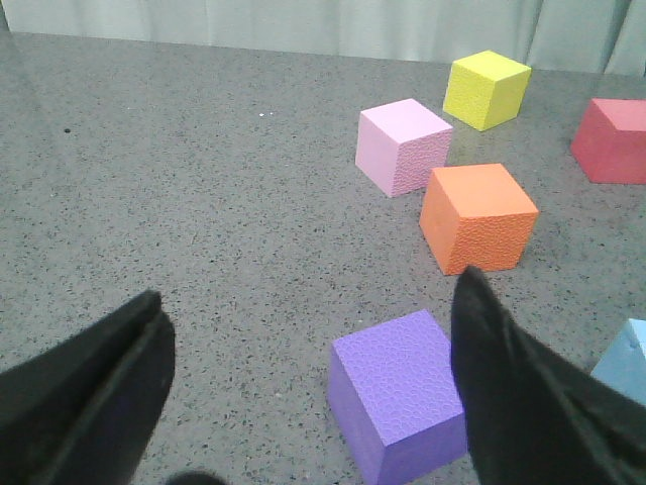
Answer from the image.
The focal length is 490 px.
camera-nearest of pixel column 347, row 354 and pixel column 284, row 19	pixel column 347, row 354
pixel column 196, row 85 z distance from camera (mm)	617
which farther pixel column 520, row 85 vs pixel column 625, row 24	pixel column 625, row 24
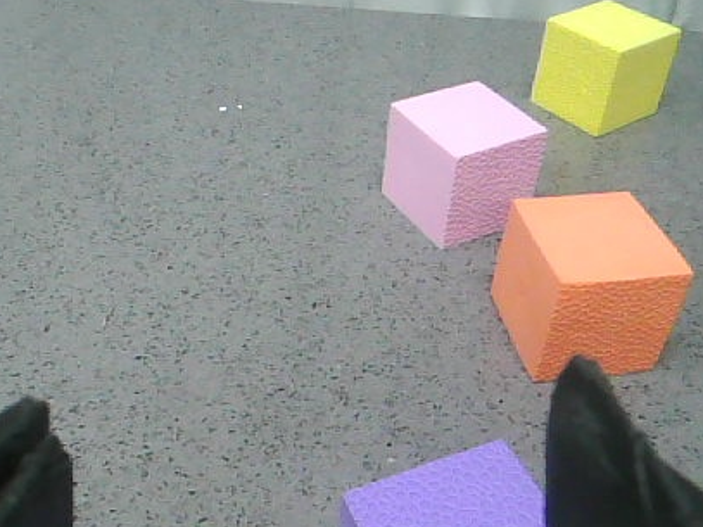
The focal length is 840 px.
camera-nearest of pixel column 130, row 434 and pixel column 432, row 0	pixel column 130, row 434
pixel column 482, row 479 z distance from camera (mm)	273
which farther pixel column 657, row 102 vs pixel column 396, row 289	pixel column 657, row 102
